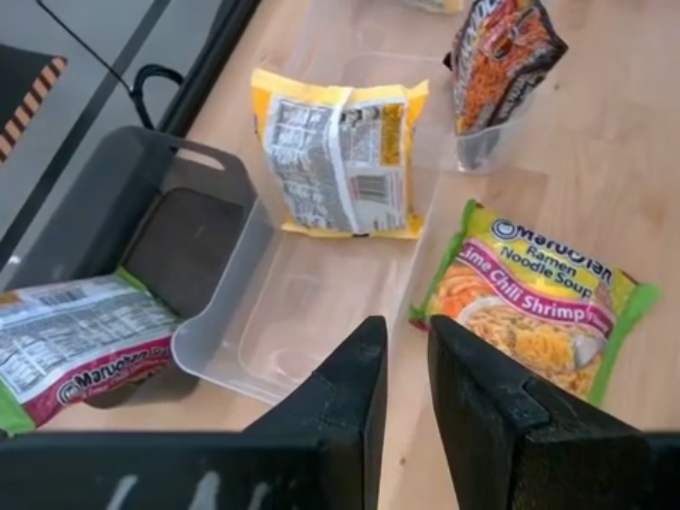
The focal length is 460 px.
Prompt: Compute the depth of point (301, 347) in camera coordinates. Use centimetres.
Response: roughly 36.7 cm

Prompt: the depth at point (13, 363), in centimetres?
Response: roughly 28.4 cm

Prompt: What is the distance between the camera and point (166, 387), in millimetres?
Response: roughly 345 mm

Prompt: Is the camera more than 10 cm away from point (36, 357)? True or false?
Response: true

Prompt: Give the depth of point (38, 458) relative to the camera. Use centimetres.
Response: roughly 3.7 cm

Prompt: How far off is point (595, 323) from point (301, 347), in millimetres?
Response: roughly 217 mm

